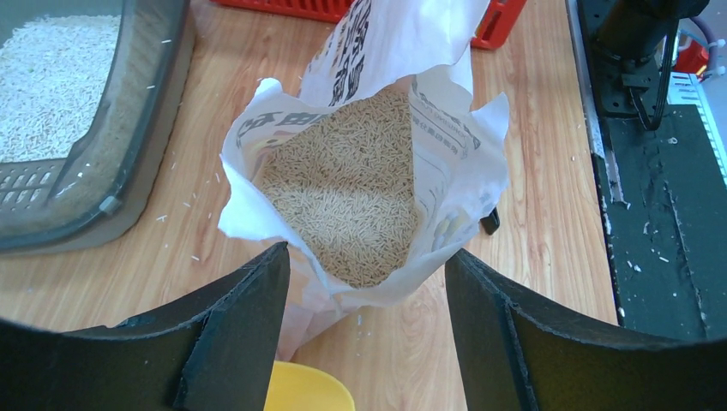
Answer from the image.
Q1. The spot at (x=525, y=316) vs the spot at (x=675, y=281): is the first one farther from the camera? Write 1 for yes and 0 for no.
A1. 0

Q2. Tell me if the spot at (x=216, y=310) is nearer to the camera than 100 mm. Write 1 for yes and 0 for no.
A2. 1

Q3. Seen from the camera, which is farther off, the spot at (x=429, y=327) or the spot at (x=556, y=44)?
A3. the spot at (x=556, y=44)

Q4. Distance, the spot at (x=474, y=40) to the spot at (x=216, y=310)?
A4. 432 mm

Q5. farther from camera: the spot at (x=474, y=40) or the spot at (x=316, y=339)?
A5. the spot at (x=474, y=40)

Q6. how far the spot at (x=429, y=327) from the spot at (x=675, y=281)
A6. 217 mm

